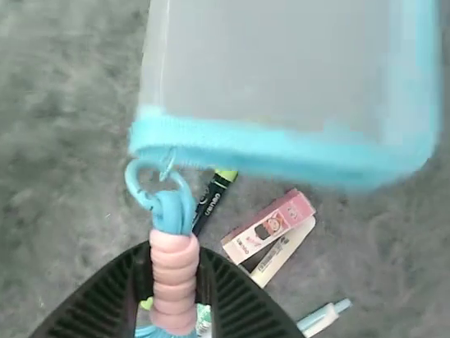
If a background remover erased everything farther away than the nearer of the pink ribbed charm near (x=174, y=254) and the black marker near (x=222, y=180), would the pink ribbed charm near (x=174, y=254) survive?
Yes.

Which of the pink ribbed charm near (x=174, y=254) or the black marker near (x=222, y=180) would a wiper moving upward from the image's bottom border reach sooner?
The pink ribbed charm.

